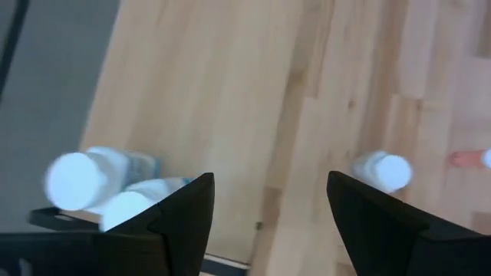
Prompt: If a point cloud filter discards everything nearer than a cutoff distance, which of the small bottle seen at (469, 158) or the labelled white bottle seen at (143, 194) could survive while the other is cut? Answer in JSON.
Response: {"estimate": "the small bottle"}

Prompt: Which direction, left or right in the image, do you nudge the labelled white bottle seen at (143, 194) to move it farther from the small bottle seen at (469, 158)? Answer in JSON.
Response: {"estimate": "left"}

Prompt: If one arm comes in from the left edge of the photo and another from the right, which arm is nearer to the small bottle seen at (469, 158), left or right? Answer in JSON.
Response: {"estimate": "right"}

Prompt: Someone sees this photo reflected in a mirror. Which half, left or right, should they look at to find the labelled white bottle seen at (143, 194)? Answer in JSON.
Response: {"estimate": "right"}

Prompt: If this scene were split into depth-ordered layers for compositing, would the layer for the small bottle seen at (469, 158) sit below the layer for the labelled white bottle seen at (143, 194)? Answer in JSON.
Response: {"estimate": "yes"}

